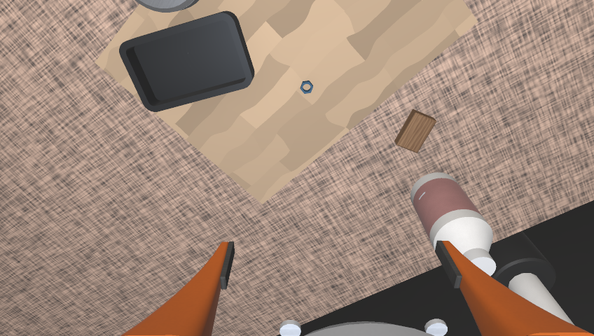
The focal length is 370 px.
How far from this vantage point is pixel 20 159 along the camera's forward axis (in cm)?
47.6

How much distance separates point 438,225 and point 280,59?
0.815ft

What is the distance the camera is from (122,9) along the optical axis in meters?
0.393

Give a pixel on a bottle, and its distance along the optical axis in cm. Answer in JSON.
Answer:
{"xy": [453, 218], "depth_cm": 39.0}

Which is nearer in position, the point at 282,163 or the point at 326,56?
the point at 326,56

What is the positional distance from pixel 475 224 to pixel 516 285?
20.5 centimetres

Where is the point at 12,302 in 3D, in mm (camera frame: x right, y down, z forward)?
(-451, 213, 593)

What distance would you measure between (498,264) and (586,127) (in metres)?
0.212

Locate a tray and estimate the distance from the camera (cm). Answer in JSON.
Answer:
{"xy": [188, 61], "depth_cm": 41.2}

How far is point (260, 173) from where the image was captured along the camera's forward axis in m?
0.478

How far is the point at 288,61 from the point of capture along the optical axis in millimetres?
413

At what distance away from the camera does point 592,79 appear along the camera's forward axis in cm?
41.8

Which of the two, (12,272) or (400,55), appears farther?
(12,272)

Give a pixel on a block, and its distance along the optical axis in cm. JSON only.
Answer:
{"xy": [415, 131], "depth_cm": 43.3}

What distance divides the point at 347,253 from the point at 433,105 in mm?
236

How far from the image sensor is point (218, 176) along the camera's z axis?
18.99 inches

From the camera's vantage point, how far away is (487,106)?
43.4 centimetres

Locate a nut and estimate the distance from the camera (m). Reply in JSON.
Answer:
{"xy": [307, 91], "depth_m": 0.423}

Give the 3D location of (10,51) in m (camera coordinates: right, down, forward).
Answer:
(-0.319, -0.130, 0.415)

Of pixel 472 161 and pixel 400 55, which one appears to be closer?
pixel 400 55

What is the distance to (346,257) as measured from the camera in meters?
0.540
